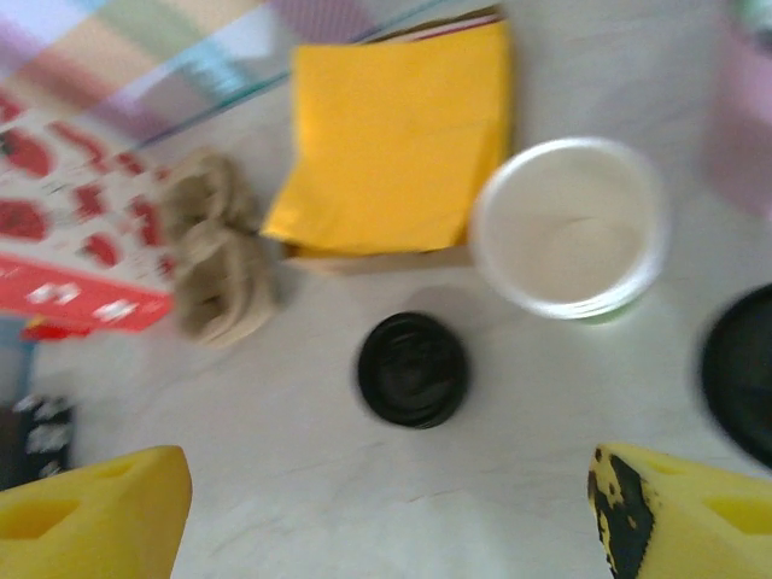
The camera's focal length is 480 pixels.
Input: If the cup is pushed straight away from the black round lid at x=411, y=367, which way does the cup slide in the image, right or left?
[1] right
[2] left
Output: [1] right
Input: If the black round lid were packed so it is in the same image column as the cup, would that mean pushing it right?
[1] no
[2] yes
Output: [2] yes
Input: If the photo were flipped upside down, which of the black round lid or the cup would end up nearer the bottom edge?
[1] the cup
[2] the black round lid
Output: [1] the cup
